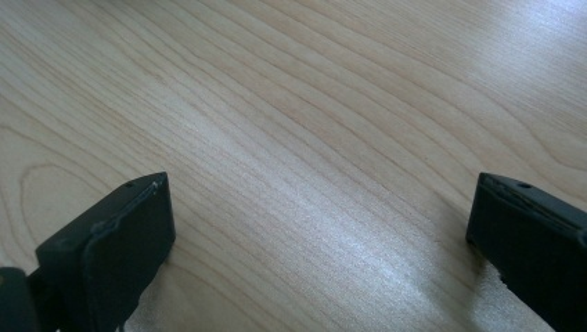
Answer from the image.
- I want to know how far pixel (576,169) is from the camera. I need it in centimeters. Round it. Digits only.
= 11
- Pixel (521,137) from pixel (584,96), distance? I need it in centimeters. Round it. Digits only.
= 4
- Pixel (584,96) or pixel (381,230): which one is farther away from the camera?
= pixel (584,96)
